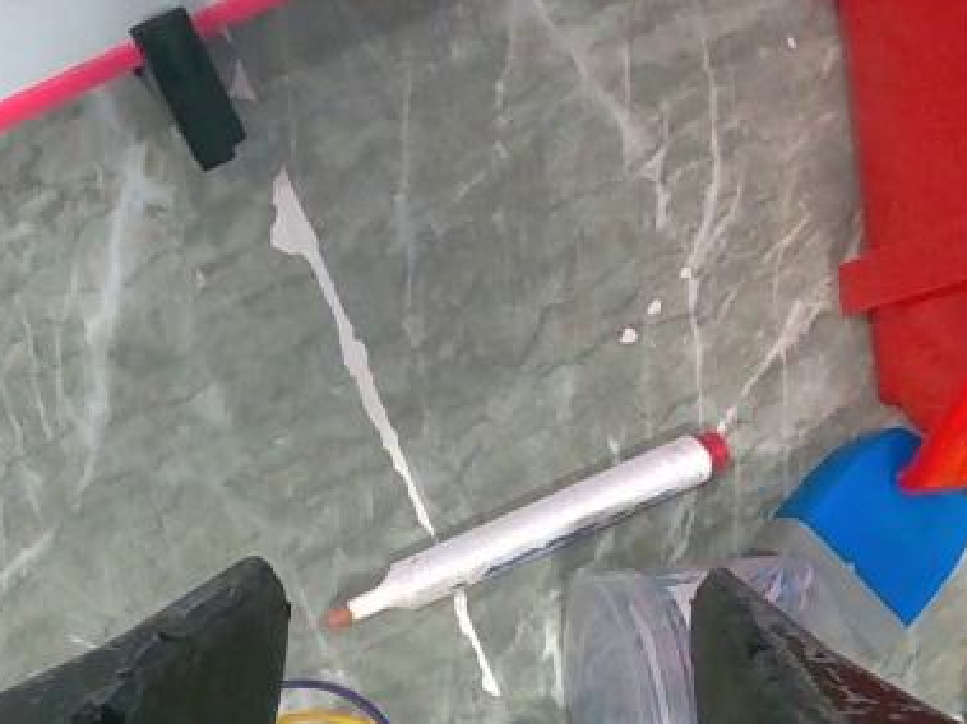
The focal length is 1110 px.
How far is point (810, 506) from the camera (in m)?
0.285
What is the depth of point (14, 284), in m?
0.262
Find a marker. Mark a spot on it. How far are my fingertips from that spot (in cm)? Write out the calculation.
Where the fingertips would meet: at (485, 582), depth ~ 14.9 cm
Marker: at (537, 528), depth ~ 28.0 cm
Ahead = object depth - fingertip depth = 28.0 - 14.9 = 13.1 cm
Right of the fingertips ~ 0.8 cm
Down from the fingertips ~ 0.2 cm
Straight-line distance = sqrt(ahead**2 + right**2 + down**2) = sqrt(13.1**2 + 0.8**2 + 0.2**2) = 13.1 cm
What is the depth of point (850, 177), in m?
0.312
